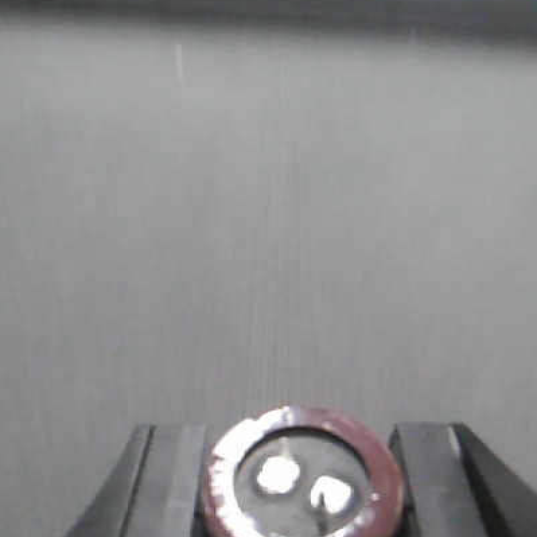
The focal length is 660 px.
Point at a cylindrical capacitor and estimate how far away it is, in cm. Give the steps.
Position in the image: (302, 487)
Endpoints: (205, 521), (399, 521)
Apparent size = 399 - 205 = 194 px
Physical size ≈ 2.7 cm
Distance from the camera = focal length × physical size / apparent size = 660 × 2.7 / 194 = 9.2 cm
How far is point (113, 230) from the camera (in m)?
0.32
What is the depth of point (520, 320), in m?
0.29
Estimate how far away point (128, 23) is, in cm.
59.0
